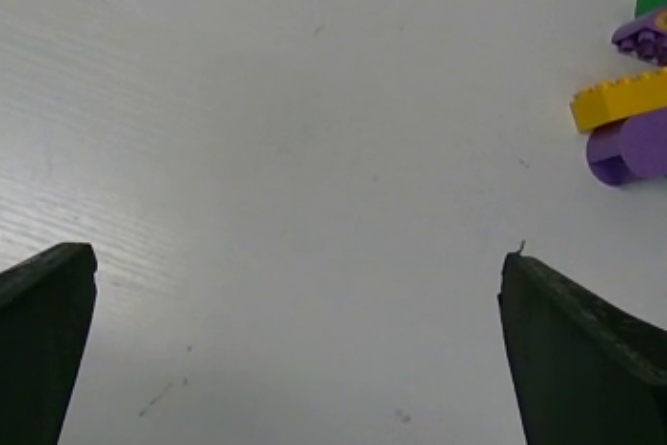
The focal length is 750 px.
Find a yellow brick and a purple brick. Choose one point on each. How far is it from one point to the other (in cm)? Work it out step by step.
Yellow brick: pixel (610, 100), depth ≈ 42.8 cm
Purple brick: pixel (652, 146), depth ≈ 43.2 cm
Gap across the image ≈ 3.7 cm
Depth gap = 43.2 - 42.8 = 0.4 cm
Straight-line distance = √(gap across the image² + depth gap²) = √(3.7² + 0.4²) = 3.7 cm
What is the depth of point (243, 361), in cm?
37.2
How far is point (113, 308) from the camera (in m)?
0.357
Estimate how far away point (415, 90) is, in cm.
42.4
